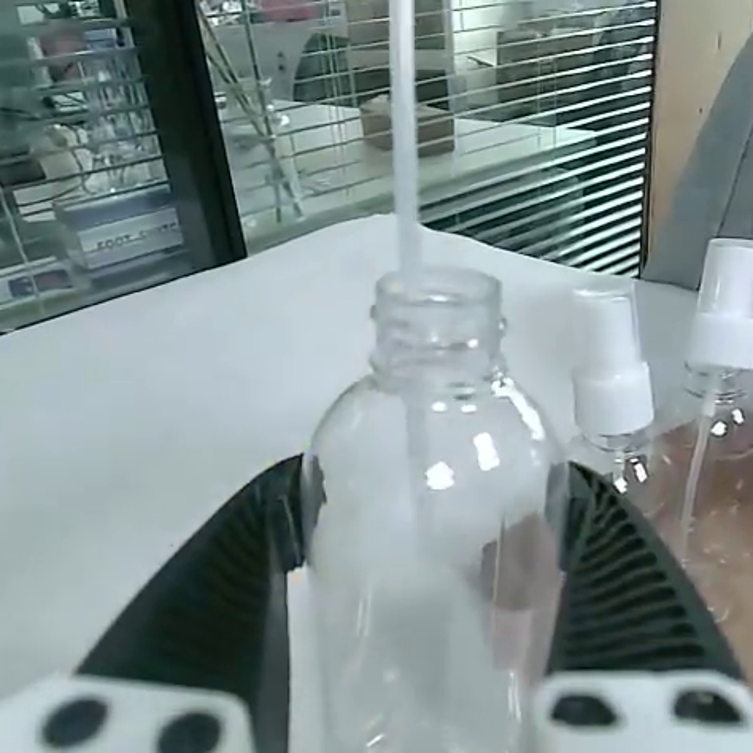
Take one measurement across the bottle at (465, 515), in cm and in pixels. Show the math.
True size ≈ 4.6 cm
Edge pixels: (304, 515), (564, 515)
Apparent size = 564 - 304 = 260 px
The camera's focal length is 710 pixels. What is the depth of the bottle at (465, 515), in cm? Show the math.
Distance = focal length * true size / apparent size = 710 * 4.6 / 260 = 12.6 cm
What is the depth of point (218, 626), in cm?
9.3
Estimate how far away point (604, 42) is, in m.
1.119
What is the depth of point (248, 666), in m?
0.088
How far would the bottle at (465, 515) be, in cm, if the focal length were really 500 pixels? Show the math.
Distance = focal length * true size / apparent size = 500 * 4.6 / 260 = 8.8 cm
